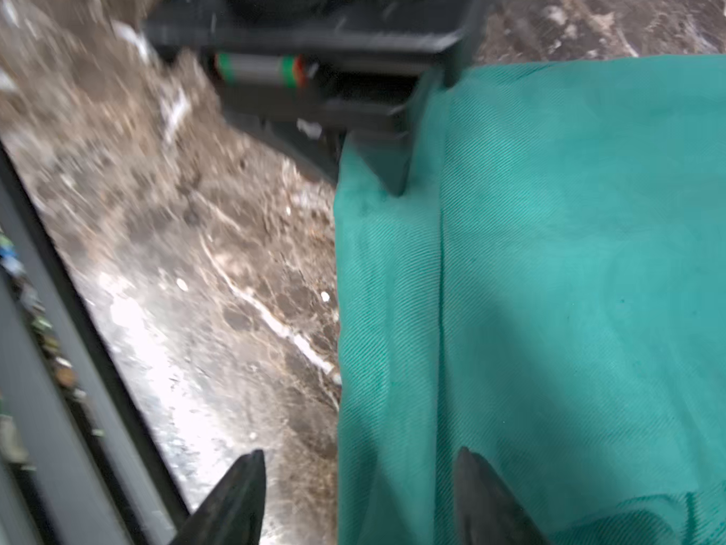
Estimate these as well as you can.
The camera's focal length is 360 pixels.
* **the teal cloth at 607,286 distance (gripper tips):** 0.161m
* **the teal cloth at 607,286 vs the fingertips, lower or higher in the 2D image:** higher
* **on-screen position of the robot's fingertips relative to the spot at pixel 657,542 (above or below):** above
